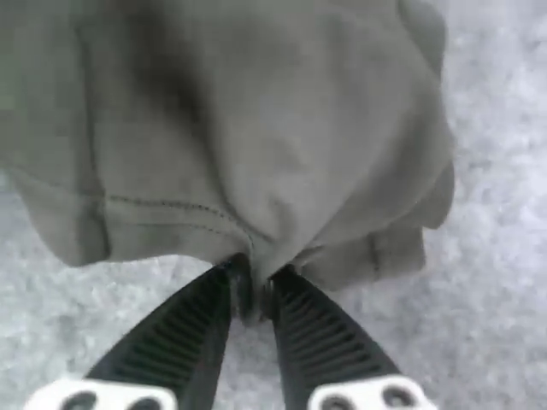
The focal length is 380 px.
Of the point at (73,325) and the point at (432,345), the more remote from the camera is the point at (432,345).
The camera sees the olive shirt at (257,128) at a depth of 11.1 centimeters.
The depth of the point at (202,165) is 11.3 centimeters.
